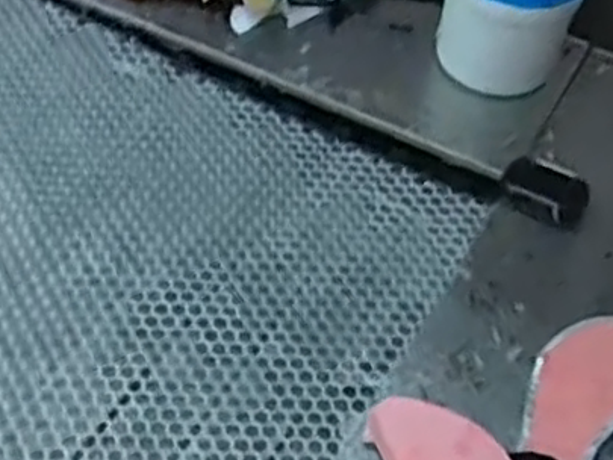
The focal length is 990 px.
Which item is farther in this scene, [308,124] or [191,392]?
[308,124]

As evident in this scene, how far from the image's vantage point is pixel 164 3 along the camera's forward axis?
43.22 inches

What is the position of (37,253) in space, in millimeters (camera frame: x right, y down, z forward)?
(-245, 22, 912)

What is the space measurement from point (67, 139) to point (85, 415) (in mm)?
318

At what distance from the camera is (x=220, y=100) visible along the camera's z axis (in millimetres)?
1061

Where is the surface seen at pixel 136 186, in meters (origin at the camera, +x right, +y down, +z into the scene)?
(-0.164, -0.041, 0.970)

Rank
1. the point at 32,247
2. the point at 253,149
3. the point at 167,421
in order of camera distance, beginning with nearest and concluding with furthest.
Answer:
1. the point at 167,421
2. the point at 32,247
3. the point at 253,149

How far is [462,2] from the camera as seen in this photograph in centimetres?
102.0

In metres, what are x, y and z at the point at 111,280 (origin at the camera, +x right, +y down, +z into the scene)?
(-0.175, 0.046, 0.894)

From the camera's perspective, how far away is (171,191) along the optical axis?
968 millimetres

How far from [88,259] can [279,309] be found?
18.0 centimetres

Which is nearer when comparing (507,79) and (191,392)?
(191,392)

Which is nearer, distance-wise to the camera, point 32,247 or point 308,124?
point 32,247

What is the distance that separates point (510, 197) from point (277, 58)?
298 millimetres

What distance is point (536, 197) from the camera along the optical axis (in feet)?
3.029

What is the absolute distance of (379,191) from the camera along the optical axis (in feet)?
3.283

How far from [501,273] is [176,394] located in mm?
316

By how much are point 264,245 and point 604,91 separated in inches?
16.67

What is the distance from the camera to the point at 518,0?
960 mm

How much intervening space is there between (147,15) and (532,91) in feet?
1.395

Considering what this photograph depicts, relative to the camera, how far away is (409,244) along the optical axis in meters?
0.955

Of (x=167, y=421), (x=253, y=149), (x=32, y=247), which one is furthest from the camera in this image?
(x=253, y=149)

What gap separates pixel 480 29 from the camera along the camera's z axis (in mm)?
1007
